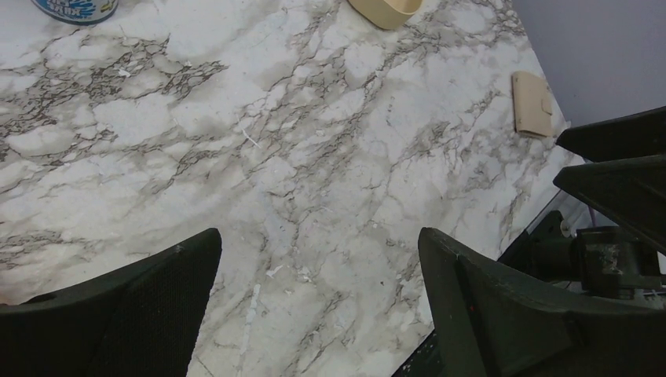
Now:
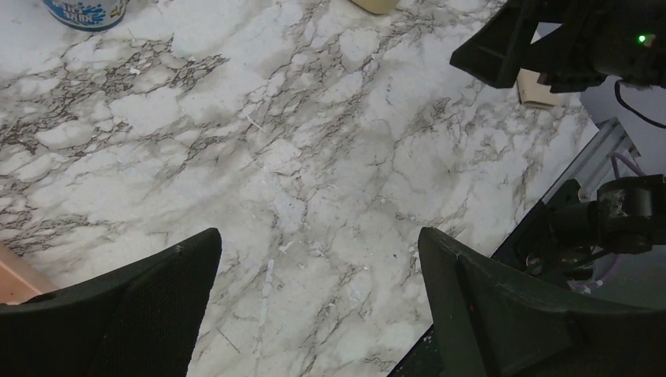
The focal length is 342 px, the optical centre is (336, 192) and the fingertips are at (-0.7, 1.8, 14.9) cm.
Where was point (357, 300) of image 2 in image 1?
[341, 328]
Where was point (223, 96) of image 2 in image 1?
[219, 107]
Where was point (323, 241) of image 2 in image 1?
[311, 266]
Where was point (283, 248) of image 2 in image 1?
[270, 273]
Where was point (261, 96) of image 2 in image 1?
[259, 109]
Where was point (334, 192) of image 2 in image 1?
[327, 216]
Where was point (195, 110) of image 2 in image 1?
[187, 120]
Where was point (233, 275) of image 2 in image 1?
[217, 300]
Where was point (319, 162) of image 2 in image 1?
[314, 183]
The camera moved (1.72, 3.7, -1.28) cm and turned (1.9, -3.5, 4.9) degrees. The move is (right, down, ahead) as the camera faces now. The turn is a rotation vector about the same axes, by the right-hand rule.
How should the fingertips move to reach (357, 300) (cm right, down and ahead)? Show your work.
In image 1: (341, 328)
Lens distortion: small
Corrected for the turn = (341, 328) rotated by (-1.9, 3.5, -4.9) degrees = (374, 340)
Parallax in y = 340 - 300 = 40 px
Pixels from centre = 340 - 192 = 148 px
Depth = (focal length * move down - pixels from centre * move ahead) / parallax = (342 * 3.7 - 148 * (-1.28)) / 40 = (1265.4 - (-189.44)) / 40 = 1454.84 / 40 = 36.4 cm
Right of the camera = (x - centre x) * depth / focal length = (357 - 336) * 36.4 / 342 = 2.2 cm
Down from the camera = (y - centre y) * depth / focal length = (300 - 192) * 36.4 / 342 = 11.5 cm
Offset = (right, down, depth) - fingertips = (2.2, 11.5, 36.4) - (-0.7, 1.8, 14.9) = (2.9, 9.7, 21.5) cm
Between the fingers? no
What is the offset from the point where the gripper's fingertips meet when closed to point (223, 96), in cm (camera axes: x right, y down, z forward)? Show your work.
In image 1: (219, 107)
Lens distortion: small
Corrected for the turn = (219, 107) rotated by (-1.9, 3.5, -4.9) degrees = (236, 130)
Parallax in y = 130 - 96 = 34 px
Pixels from centre = 130 - 192 = -62 px
Depth = (focal length * move down - pixels from centre * move ahead) / parallax = (342 * 3.7 - (-62) * (-1.28)) / 34 = (1265.4 - 79.36) / 34 = 1186.04 / 34 = 34.9 cm
Right of the camera ≈ -11.6 cm
Down from the camera ≈ -10.0 cm
Offset = (right, down, depth) - fingertips = (-11.6, -10.0, 34.9) - (-0.7, 1.8, 14.9) = (-10.9, -11.8, 20.0) cm
Between the fingers? no
